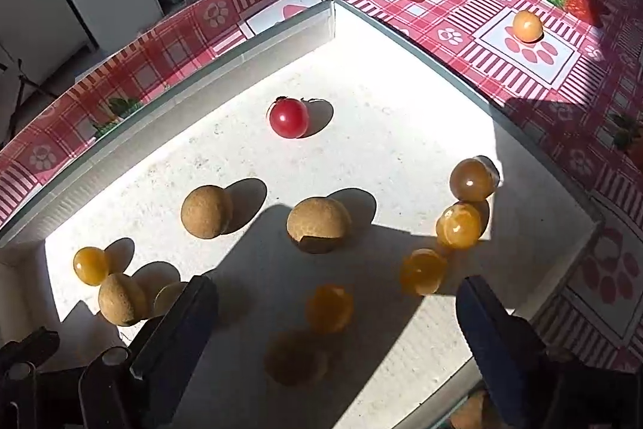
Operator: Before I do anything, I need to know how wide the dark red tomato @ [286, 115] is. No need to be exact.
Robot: 2 cm
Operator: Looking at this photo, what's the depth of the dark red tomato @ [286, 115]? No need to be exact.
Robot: 19 cm
